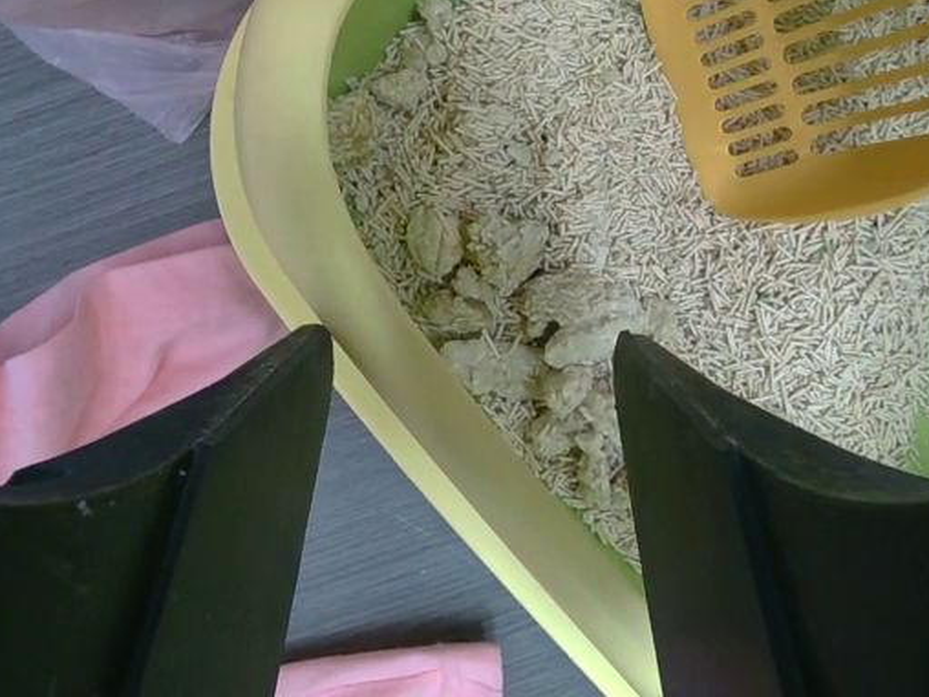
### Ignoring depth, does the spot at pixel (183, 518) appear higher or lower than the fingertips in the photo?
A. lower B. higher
A. lower

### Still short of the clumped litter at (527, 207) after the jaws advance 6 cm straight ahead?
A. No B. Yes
B. Yes

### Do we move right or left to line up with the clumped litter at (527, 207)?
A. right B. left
A. right

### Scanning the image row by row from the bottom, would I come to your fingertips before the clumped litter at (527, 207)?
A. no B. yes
B. yes

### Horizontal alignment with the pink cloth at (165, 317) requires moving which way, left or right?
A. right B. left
B. left

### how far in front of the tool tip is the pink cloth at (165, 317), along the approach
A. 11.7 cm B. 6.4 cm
B. 6.4 cm

